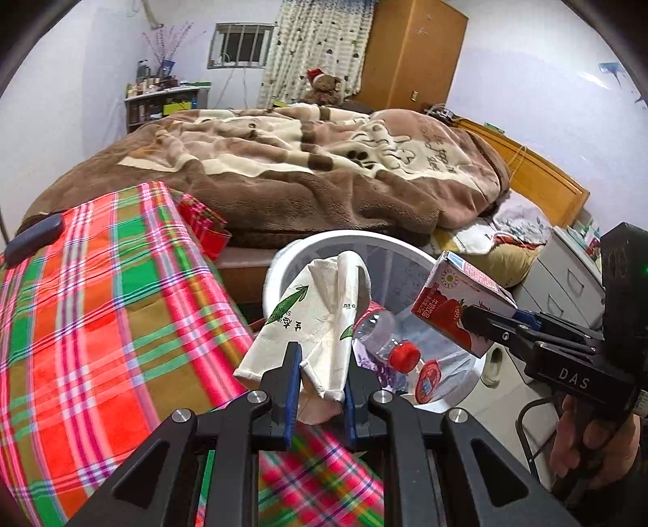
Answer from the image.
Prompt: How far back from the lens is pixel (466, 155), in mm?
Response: 801 millimetres

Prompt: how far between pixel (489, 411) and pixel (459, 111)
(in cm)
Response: 202.1 centimetres

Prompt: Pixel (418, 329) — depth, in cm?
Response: 33.6 centimetres

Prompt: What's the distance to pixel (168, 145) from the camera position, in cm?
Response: 56.0 centimetres

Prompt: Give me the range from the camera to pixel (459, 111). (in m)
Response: 1.389 metres

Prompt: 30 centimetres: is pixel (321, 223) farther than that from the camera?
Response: yes

